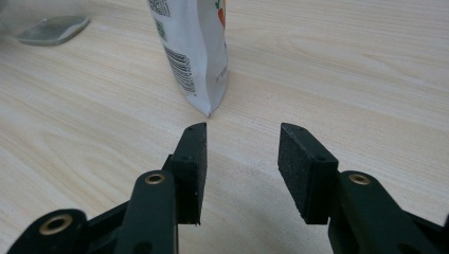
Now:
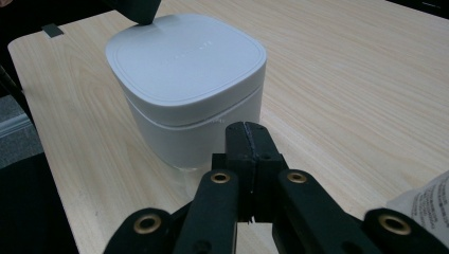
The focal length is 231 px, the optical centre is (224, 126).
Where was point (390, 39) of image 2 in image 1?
out of view
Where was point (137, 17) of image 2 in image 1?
moved
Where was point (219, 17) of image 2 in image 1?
out of view
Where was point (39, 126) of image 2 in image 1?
out of view
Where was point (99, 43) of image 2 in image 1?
out of view
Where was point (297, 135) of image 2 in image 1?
[125, 32]
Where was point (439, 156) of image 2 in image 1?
[235, 13]
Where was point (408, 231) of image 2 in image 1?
on the gripper
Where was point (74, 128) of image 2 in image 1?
out of view
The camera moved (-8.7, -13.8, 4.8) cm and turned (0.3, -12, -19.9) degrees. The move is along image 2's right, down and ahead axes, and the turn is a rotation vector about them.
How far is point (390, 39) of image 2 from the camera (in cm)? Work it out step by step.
Same point in image 1: out of view, so can't triangulate
Estimated depth ≈ 34.7 cm
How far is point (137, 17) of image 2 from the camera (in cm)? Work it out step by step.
Same point in image 1: it moved, so can't triangulate
Estimated depth ≈ 13.3 cm
